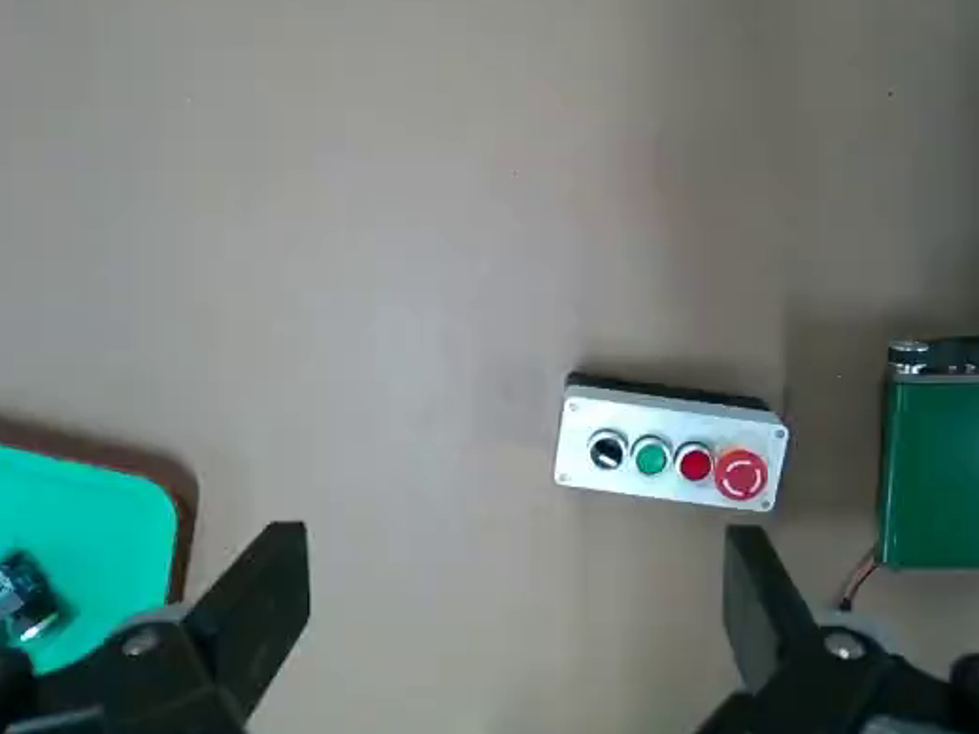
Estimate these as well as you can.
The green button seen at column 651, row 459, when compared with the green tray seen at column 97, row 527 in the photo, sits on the right.
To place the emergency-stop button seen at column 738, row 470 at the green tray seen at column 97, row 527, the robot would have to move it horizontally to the left in the image.
